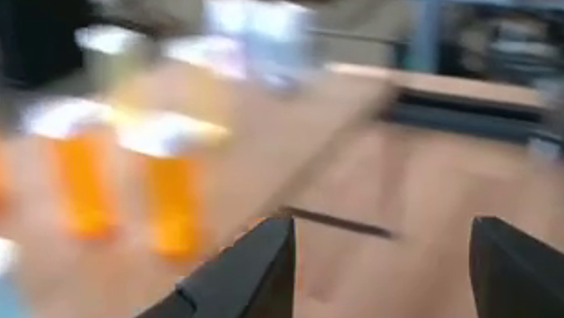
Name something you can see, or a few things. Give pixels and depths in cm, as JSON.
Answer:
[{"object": "orange bottles", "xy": [81, 165], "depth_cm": 27.6}]

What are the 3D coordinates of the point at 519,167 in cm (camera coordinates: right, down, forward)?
(26.1, 0.9, 62.8)

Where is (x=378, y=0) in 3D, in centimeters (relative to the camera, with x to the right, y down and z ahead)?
(71.5, -116.2, 427.2)

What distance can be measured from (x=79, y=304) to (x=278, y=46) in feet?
0.82

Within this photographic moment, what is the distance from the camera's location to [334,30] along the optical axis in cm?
373.7

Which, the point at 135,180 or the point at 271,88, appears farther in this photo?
the point at 271,88

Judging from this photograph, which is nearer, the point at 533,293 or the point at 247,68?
the point at 533,293

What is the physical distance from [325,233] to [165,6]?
398.3 centimetres

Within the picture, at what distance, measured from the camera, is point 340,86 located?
453 mm

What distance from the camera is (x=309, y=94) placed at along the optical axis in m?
0.44

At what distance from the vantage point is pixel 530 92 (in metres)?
0.78

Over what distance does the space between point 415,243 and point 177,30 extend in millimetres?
3520

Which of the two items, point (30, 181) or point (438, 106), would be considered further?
point (438, 106)

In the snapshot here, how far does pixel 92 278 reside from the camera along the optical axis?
0.27 meters

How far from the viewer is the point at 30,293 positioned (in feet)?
0.86

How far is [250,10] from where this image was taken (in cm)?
45.1

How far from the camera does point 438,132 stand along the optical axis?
0.72 m

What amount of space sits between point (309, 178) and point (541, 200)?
32.9 centimetres
